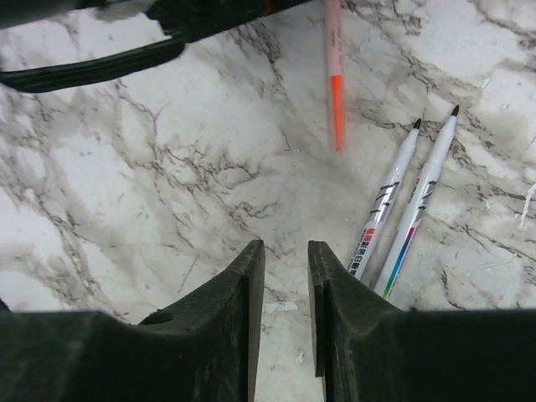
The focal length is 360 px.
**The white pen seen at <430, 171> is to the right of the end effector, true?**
Yes.

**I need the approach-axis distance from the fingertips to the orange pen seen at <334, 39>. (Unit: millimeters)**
144 millimeters more.

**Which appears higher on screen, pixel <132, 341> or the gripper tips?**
In the camera image, the gripper tips appear higher than pixel <132, 341>.

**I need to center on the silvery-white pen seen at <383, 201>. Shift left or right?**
Right for the silvery-white pen seen at <383, 201>.

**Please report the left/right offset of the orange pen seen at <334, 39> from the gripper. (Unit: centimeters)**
Around 2.8 centimeters right.

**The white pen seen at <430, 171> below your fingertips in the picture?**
No.

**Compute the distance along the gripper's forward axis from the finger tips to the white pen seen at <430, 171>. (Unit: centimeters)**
6.1 centimeters from the fingertips.

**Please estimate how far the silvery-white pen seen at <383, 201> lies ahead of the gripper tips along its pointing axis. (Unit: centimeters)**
Roughly 5.0 centimeters.

